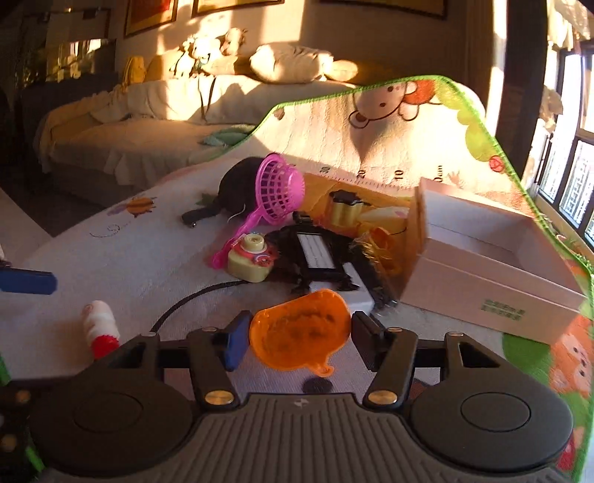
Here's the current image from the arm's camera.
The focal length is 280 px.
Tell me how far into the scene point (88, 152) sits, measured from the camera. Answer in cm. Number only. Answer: 105
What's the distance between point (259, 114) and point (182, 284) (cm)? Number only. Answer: 126
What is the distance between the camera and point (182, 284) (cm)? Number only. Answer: 23
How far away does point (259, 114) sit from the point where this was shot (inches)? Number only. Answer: 50
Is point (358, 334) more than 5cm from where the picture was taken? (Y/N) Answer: Y
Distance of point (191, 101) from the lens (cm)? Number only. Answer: 140
